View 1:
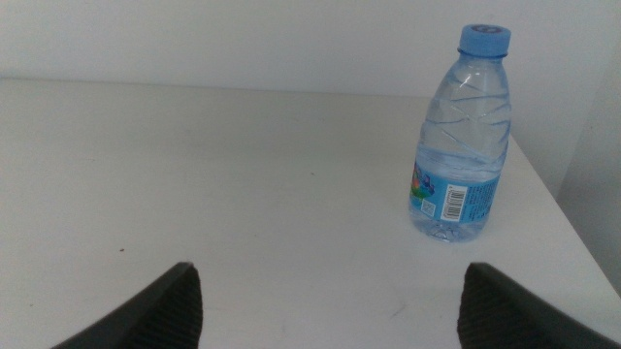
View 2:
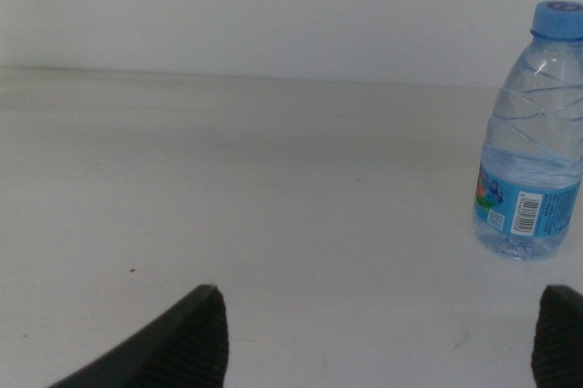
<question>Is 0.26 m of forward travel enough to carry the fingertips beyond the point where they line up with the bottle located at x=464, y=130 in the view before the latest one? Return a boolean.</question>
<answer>True</answer>
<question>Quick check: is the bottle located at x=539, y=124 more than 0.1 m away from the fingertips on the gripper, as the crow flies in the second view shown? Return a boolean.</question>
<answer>True</answer>
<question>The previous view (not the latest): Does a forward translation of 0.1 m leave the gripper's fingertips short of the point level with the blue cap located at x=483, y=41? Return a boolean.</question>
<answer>True</answer>
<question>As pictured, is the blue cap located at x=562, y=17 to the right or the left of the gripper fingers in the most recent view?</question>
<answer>Right.</answer>
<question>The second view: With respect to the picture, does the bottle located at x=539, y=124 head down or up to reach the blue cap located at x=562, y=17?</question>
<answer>Up.</answer>
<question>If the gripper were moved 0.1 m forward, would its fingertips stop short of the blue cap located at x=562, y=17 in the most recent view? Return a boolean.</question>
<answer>True</answer>
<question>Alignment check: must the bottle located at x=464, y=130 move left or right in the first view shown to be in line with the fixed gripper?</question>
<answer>Left.</answer>
